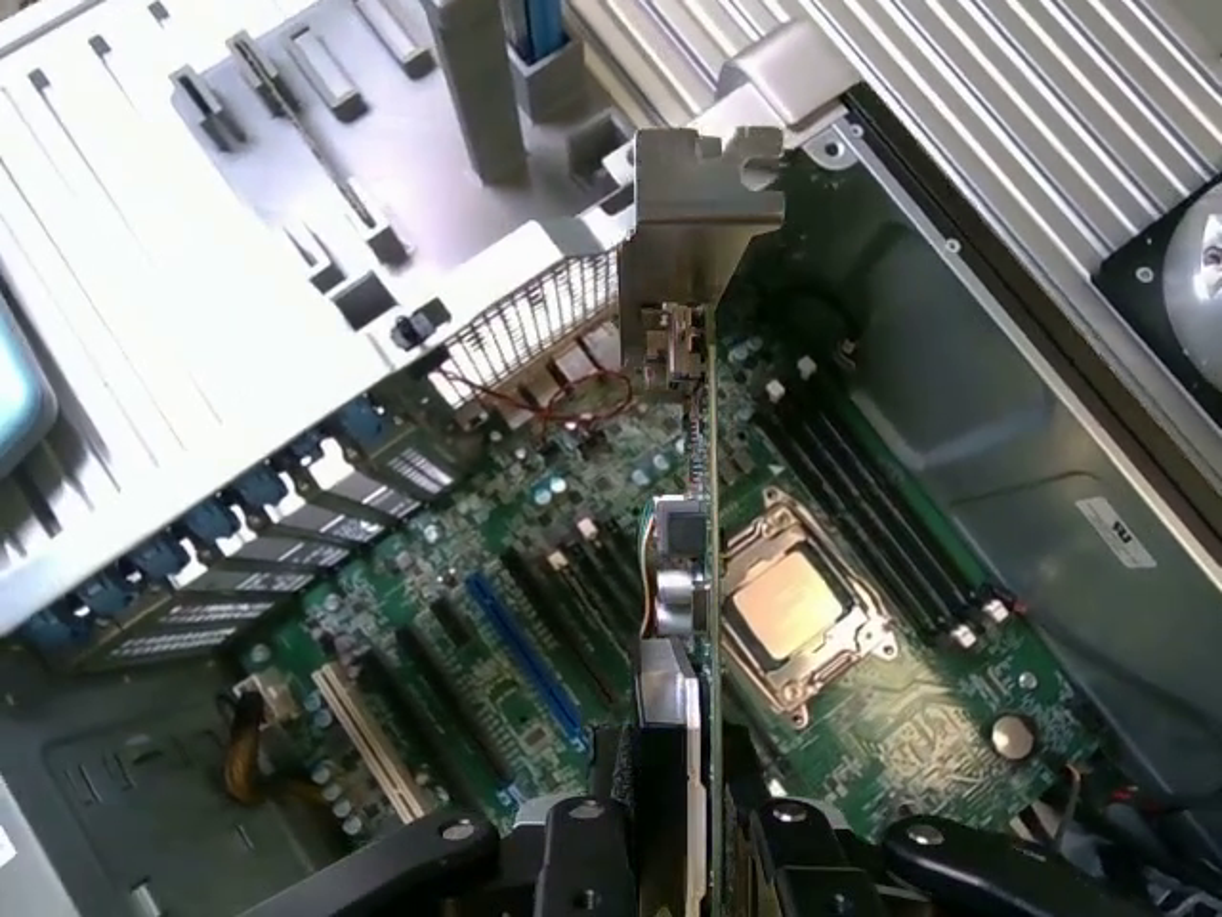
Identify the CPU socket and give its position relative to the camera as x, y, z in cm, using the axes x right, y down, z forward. 9.4, 7.2, 36.1
